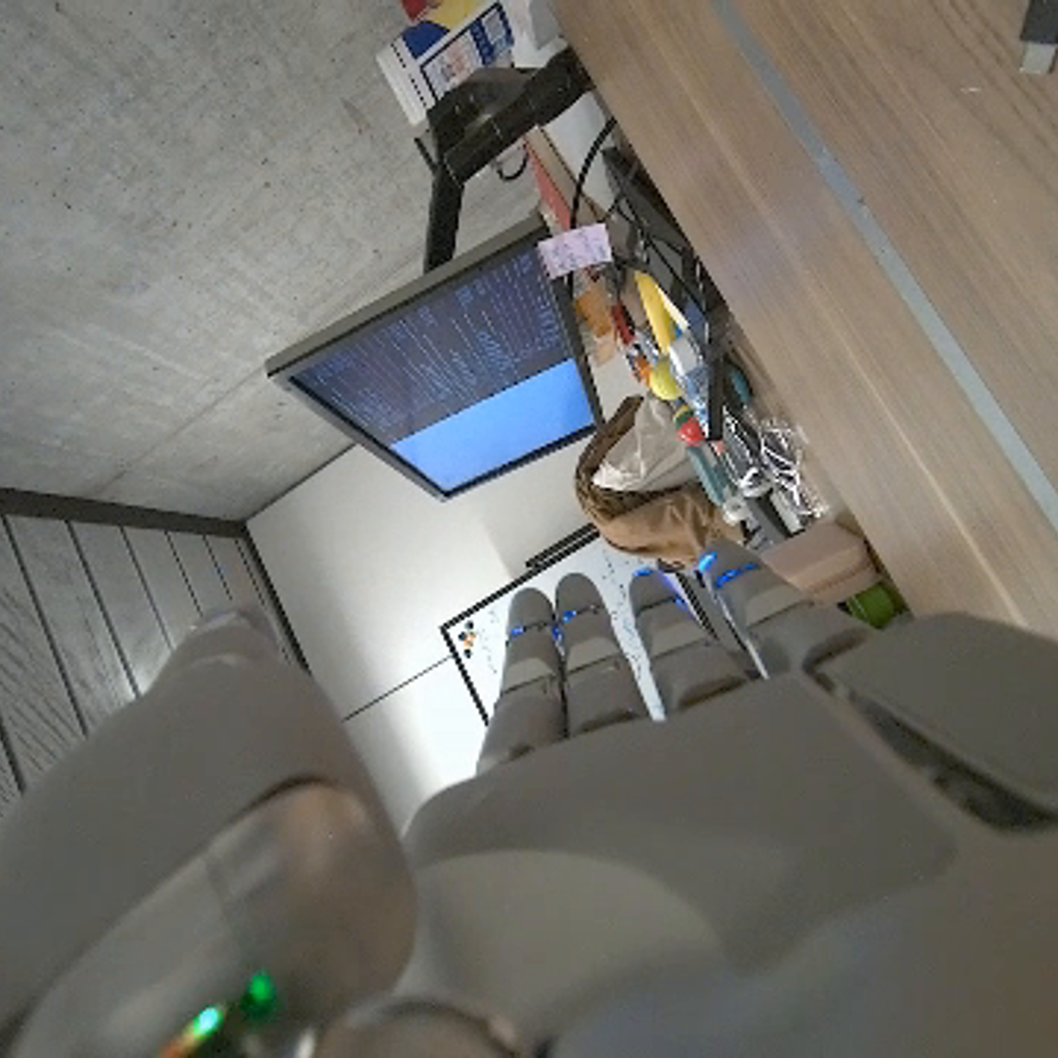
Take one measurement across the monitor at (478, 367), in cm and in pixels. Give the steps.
Actual size ~ 36.9 cm
Endpoints: (350, 435), (574, 318)
Apparent size = sqrt((574 - 350)**2 + (435 - 318)**2) = 253 px
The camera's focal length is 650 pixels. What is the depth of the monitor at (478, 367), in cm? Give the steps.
Depth = focal length * actual size / apparent size = 650 * 36.9 / 253 = 94.8 cm
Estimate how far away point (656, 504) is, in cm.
137.8
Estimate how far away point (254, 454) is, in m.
2.31
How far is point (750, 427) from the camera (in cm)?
79.0
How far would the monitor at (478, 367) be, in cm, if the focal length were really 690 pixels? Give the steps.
Depth = focal length * actual size / apparent size = 690 * 36.9 / 253 = 100.6 cm
